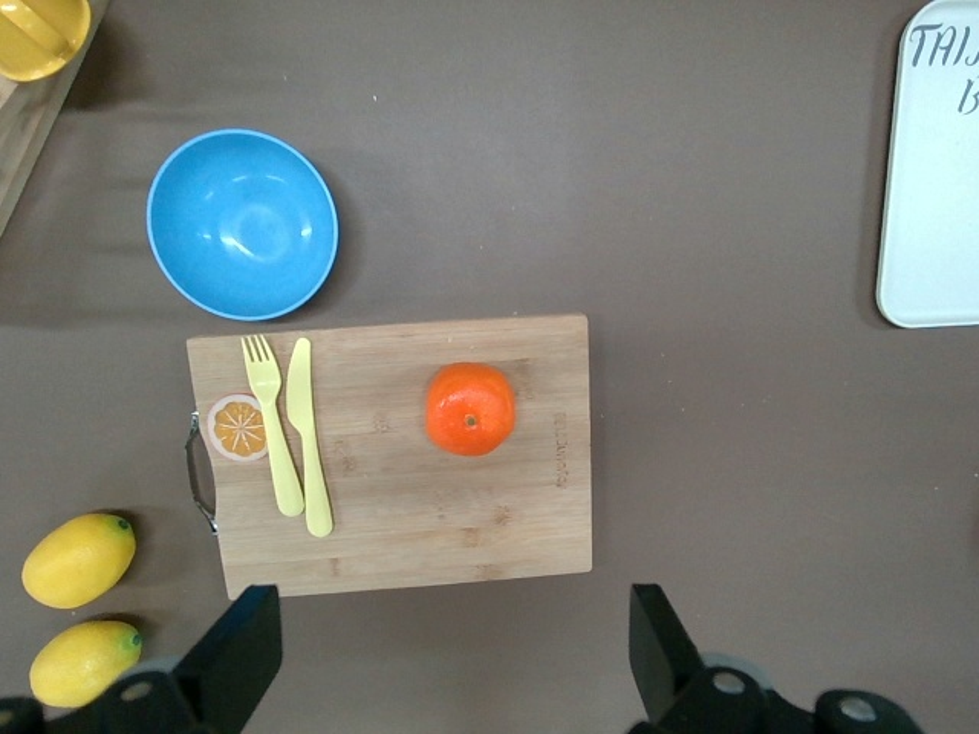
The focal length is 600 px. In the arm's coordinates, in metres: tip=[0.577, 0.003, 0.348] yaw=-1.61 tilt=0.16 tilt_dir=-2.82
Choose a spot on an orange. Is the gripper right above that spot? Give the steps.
Orange: at (470, 405)
Going straight down, the gripper lands at: (459, 354)
Error right in the image ≈ 0.008 m
Error up in the image ≈ -0.028 m
Image right, in the arm's axes = (cos(yaw), sin(yaw)) = (cos(-1.61), sin(-1.61)) = (-0.039, -0.999)
Image up, in the arm's axes = (-sin(yaw), cos(yaw)) = (0.999, -0.039)
Move = error right * image right + error up * image up = 0.008 * (-0.039, -0.999) + (-0.028) * (0.999, -0.039) = (-0.028, -0.007) m
Target = tip + move = (0.577, 0.003) + (-0.028, -0.007) = (0.549, -0.004) m
Length of the move = sqrt((-0.028)^2 + (-0.007)^2) = 0.029 m
Lined up (within 0.02 m)? 0.029 >= 0.02, so no
